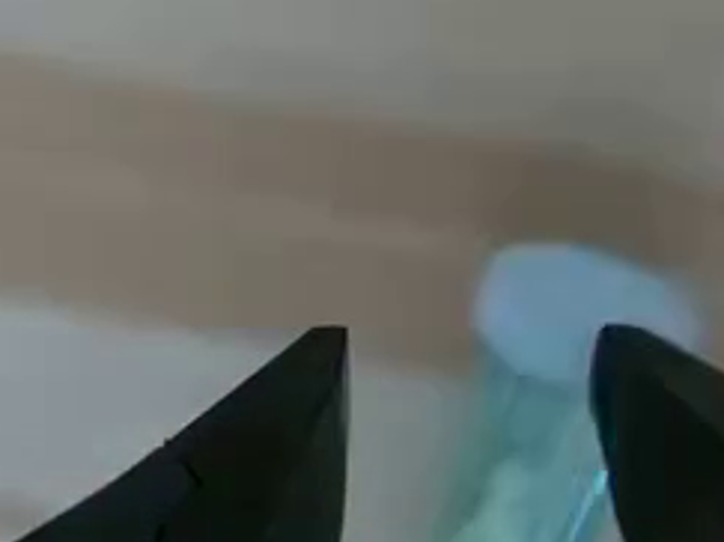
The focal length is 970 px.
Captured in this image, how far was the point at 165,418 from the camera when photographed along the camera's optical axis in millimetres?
151

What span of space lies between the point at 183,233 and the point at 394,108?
0.116 feet

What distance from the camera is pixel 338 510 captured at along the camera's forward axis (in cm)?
9.4

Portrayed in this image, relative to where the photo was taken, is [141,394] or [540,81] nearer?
[540,81]

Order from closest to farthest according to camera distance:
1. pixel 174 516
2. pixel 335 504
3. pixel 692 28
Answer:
1. pixel 174 516
2. pixel 335 504
3. pixel 692 28

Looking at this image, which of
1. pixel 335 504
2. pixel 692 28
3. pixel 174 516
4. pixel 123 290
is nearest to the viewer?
pixel 174 516

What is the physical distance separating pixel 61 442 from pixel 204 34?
0.233ft

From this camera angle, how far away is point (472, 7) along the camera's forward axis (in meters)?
0.118

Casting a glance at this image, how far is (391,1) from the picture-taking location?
0.119 meters

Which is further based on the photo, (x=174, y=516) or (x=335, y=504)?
(x=335, y=504)

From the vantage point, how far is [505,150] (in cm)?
12.6

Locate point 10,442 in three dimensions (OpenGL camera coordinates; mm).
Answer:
(-56, -27, -155)

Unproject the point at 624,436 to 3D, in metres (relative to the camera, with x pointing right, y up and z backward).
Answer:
(0.026, -0.016, -0.096)

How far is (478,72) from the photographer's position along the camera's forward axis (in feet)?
0.400

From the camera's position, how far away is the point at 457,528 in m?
0.154

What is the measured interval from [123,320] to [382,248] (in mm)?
40

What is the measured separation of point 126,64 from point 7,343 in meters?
0.049

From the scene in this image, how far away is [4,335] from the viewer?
0.480 ft

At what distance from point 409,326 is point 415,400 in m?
0.013

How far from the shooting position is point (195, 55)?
0.124m

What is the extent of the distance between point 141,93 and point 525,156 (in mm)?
52

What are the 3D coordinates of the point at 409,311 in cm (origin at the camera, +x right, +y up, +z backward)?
(0.7, -0.6, -13.9)
